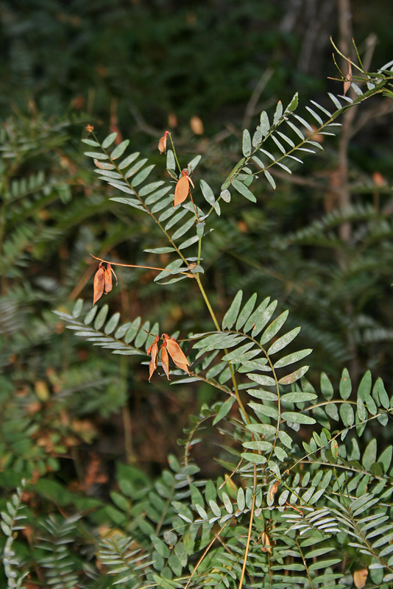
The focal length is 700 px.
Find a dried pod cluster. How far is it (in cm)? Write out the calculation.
Position in the image: (166, 351)
Opposite edges: (150, 346), (189, 371)
Apparent size = √((189 - 150)² + (371 - 346)²) = 46 px
True size ≈ 2.6 cm
Distance = focal length · true size / apparent size = 700 · 2.6 / 46 = 39.6 cm
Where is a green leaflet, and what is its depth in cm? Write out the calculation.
Position in the image: (232, 311)
Opposite edges: (225, 328), (241, 291)
Apparent size = √((241 - 225)² + (328 - 291)²) = 40 px
True size ≈ 2.4 cm
Distance = focal length · true size / apparent size = 700 · 2.4 / 40 = 42.0 cm
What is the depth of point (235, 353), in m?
0.40
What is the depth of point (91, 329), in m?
0.44
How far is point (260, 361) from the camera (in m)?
0.40
